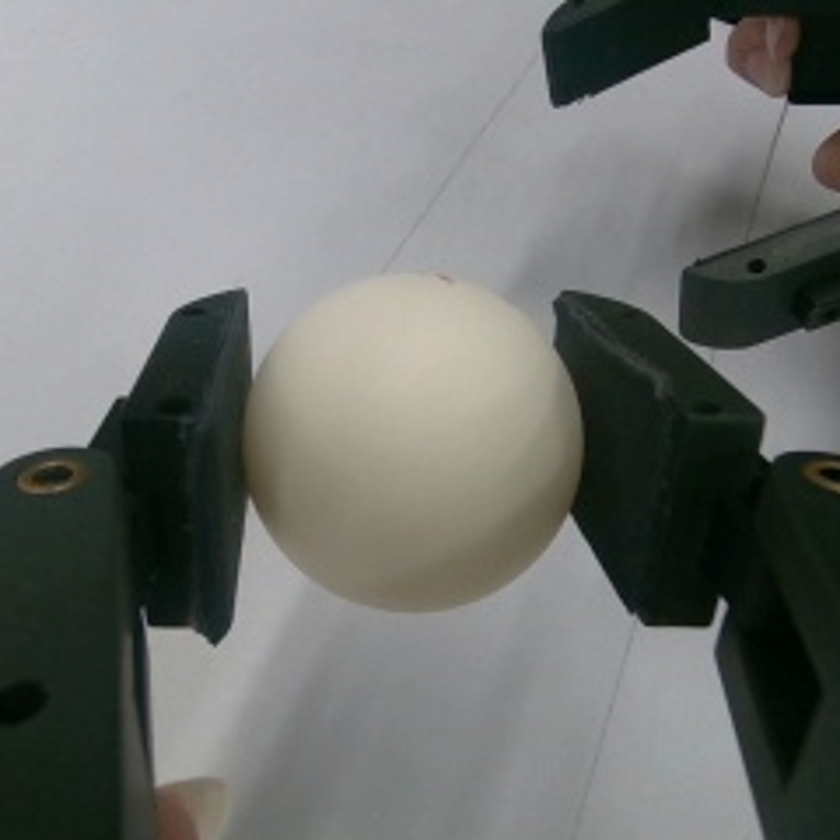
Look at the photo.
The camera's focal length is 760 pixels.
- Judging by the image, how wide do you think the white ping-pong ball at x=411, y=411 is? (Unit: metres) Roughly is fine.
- Around 0.03 metres.
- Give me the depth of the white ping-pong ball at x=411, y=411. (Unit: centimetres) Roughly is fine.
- Around 7 centimetres.
